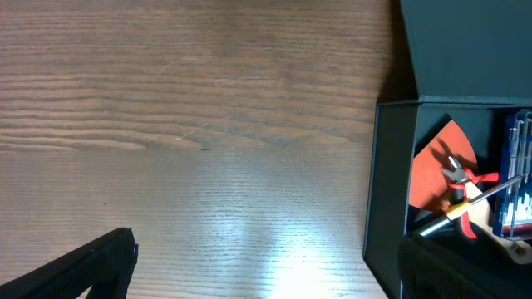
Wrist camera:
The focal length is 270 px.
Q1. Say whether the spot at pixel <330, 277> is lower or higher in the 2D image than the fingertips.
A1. Lower

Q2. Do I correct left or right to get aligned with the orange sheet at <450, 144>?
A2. Right

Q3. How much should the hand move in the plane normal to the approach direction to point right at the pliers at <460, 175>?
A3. Right 7.5 inches; down 2.6 inches

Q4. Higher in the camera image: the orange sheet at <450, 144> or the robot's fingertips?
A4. The orange sheet at <450, 144>

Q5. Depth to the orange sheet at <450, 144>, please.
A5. 11.1 inches

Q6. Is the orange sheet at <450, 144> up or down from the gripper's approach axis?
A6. Down

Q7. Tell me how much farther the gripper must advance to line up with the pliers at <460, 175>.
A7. 6.1 inches

